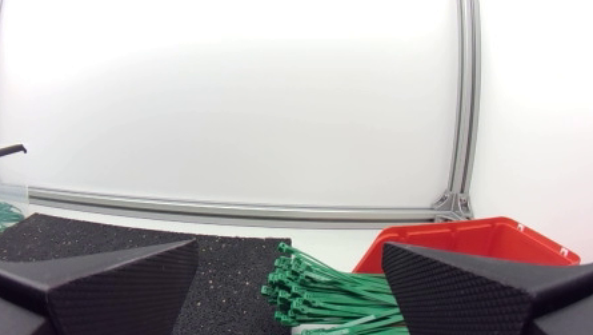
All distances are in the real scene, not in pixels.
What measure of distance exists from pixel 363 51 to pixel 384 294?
1.600ft

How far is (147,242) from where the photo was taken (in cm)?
46.8

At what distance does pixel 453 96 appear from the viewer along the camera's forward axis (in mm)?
604

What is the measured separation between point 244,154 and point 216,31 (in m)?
0.267

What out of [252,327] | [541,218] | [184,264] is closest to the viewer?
[184,264]

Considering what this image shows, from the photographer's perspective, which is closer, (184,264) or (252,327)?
(184,264)

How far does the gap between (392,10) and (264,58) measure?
0.965 feet

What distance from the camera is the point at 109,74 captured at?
58.1cm

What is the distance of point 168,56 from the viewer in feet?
1.899

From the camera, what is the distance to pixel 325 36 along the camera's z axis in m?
0.577

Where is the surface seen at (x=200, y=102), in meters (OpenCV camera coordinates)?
(-0.200, -0.137, 0.602)

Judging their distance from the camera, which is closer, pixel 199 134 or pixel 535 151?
pixel 535 151

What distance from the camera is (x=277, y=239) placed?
0.516 meters

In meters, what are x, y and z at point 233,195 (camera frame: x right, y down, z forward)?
(-0.135, 0.060, 0.644)

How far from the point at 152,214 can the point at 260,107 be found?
32.7 cm

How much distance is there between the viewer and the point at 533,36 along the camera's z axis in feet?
1.181

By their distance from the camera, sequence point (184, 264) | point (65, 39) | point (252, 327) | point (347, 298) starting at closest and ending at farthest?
point (184, 264)
point (347, 298)
point (252, 327)
point (65, 39)

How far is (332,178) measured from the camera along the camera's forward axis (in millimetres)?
639

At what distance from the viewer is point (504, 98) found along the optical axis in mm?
469

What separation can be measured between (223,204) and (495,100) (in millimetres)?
599

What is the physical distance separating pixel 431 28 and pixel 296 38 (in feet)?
0.982

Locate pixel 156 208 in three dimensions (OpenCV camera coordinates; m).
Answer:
(-0.302, 0.089, 0.602)
